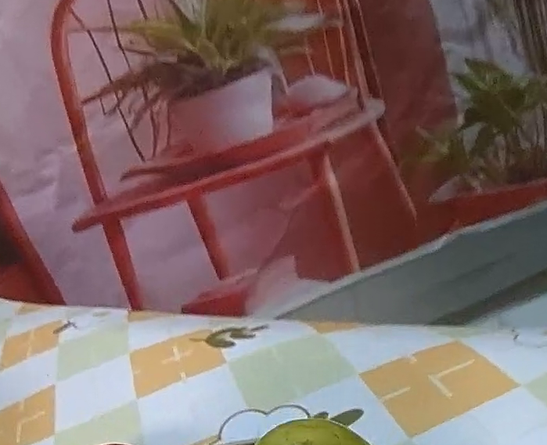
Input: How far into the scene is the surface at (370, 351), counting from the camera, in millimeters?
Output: Maybe 286 mm.
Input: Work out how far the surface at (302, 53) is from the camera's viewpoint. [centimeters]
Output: It's roughly 77.3 cm from the lens.
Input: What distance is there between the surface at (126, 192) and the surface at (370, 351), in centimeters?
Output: It comes to 56.5 cm.
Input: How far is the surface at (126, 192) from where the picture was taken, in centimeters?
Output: 78.2 cm or so.
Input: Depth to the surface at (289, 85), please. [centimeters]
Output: It's about 78.3 cm away.
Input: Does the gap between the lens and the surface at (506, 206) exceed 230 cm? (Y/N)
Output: N
